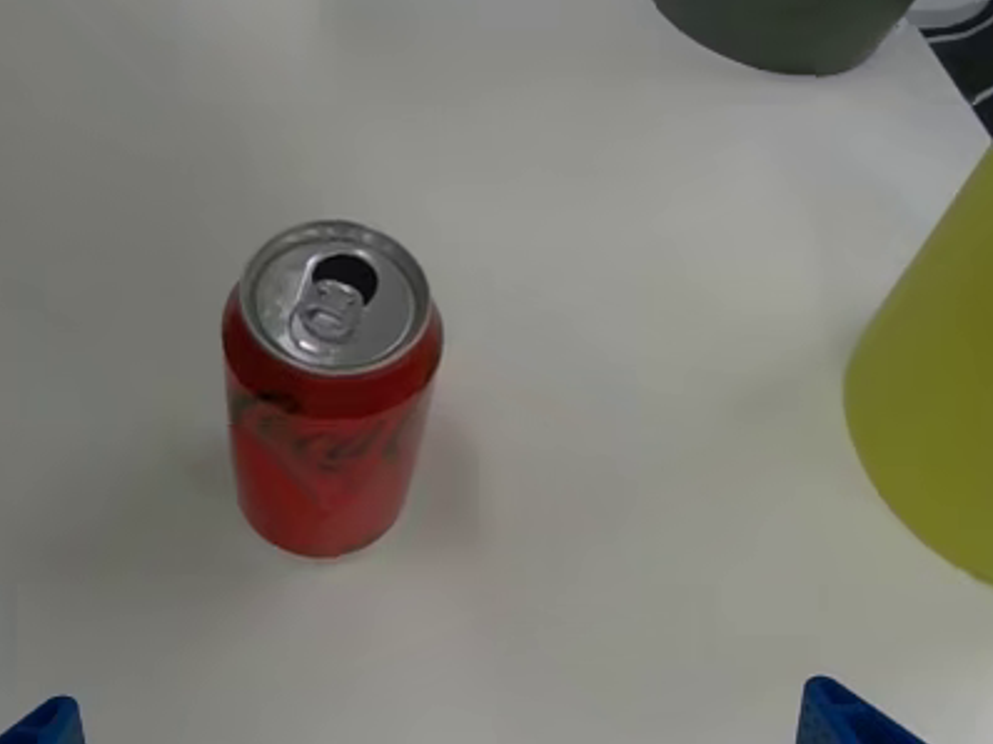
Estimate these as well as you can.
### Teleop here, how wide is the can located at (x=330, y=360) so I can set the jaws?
~58 mm.

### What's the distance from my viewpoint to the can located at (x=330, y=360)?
~269 mm.

